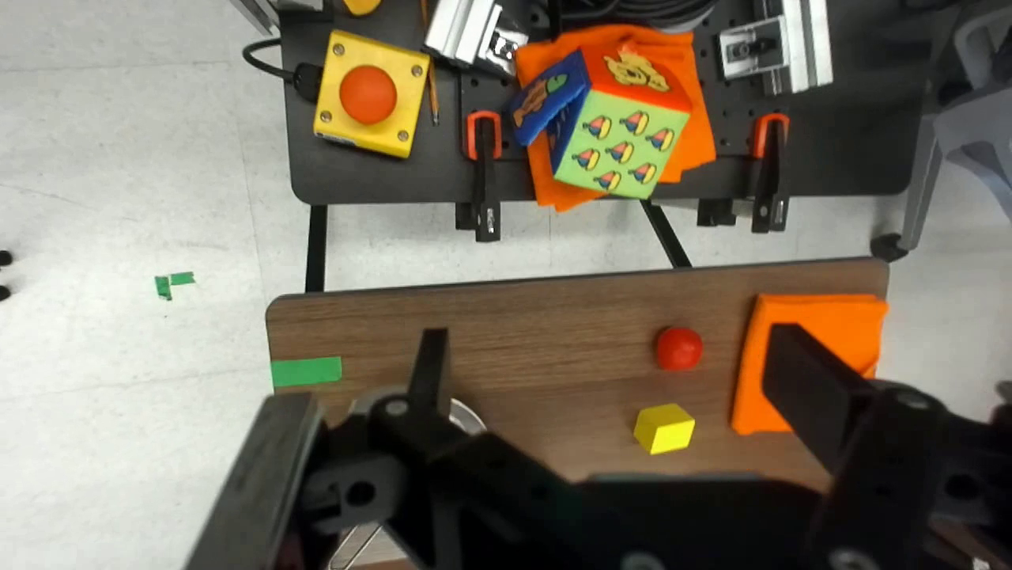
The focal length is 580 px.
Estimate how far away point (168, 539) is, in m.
1.292
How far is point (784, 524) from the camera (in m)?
0.086
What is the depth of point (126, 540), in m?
1.274
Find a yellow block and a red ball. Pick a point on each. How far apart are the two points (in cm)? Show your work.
Yellow block: pixel (666, 426), depth ≈ 56.9 cm
Red ball: pixel (680, 343), depth ≈ 56.6 cm
Gap across the image ≈ 8.3 cm
Depth gap = 56.9 - 56.6 = 0.3 cm
Total distance = sqrt(gap across the image^2 + depth gap^2) = sqrt(8.3^2 + 0.3^2) = 8.3 cm
